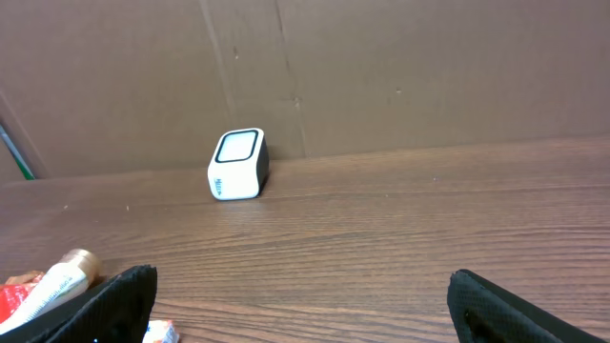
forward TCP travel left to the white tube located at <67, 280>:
0.19 m
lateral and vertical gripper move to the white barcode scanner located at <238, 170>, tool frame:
0.11 m left / 0.14 m down
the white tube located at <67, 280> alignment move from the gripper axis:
0.27 m left / 0.19 m down
